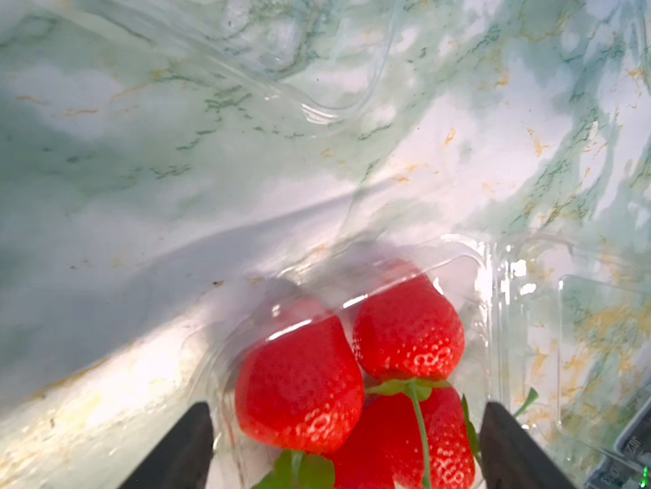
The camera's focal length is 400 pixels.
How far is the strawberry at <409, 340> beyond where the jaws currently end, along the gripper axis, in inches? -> 1.2 inches.
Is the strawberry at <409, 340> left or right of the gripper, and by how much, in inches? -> Right by 0.9 inches.
